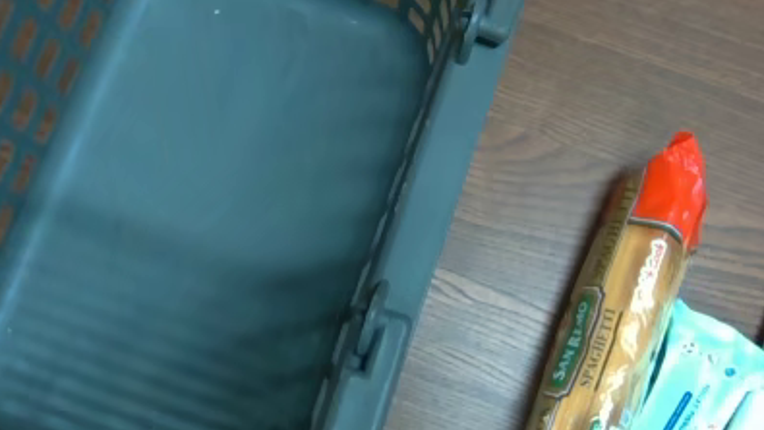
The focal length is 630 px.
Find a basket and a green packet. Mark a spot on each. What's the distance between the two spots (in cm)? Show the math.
Basket: pixel (136, 115), depth ≈ 44.3 cm
Green packet: pixel (712, 367), depth ≈ 42.4 cm
Difference in the image plane ≈ 43.5 cm
Depth difference = 44.3 - 42.4 = 1.9 cm
Total distance = √(difference in the image plane² + depth difference²) = √(43.5² + 1.9²) = 43.5 cm
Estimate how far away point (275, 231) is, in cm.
43.4
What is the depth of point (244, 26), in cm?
45.6
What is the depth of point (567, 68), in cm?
48.8
